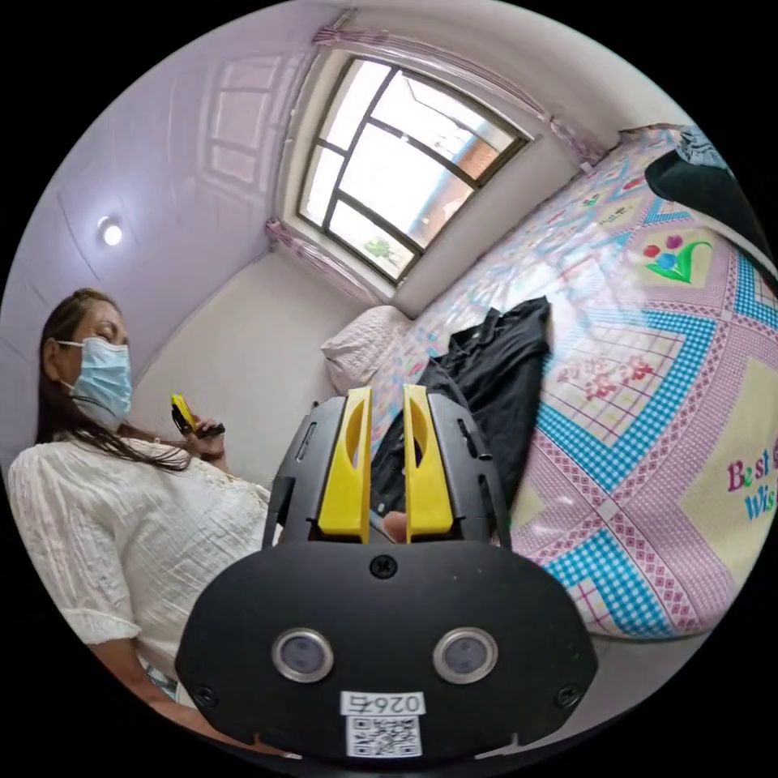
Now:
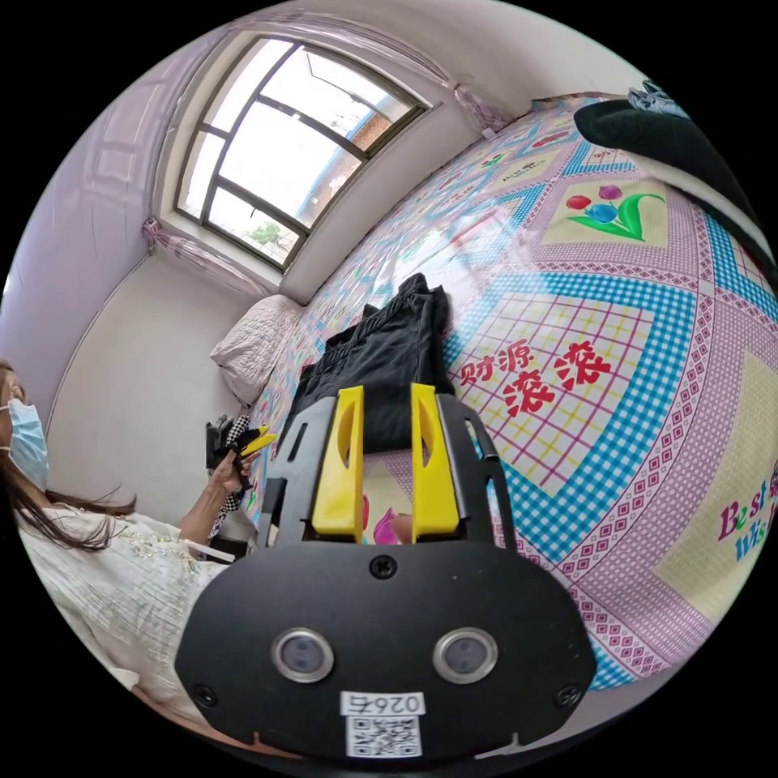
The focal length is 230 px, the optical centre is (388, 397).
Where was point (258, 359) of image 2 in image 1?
[364, 359]
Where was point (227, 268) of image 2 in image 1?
[344, 275]
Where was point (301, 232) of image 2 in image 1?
[416, 251]
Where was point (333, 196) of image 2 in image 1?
[447, 220]
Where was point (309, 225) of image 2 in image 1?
[423, 245]
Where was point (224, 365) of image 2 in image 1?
[332, 359]
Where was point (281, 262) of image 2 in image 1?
[395, 276]
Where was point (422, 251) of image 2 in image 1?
[532, 282]
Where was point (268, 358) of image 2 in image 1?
[373, 361]
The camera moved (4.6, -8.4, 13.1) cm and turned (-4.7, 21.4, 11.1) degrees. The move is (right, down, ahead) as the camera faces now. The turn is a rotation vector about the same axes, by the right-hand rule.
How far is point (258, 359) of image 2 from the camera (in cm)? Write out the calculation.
In image 1: (364, 359)
Lens distortion: too large to triangulate
Depth ≈ 203.7 cm
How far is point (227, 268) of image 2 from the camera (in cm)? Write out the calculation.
In image 1: (344, 275)
Lens distortion: too large to triangulate
Depth ≈ 193.5 cm
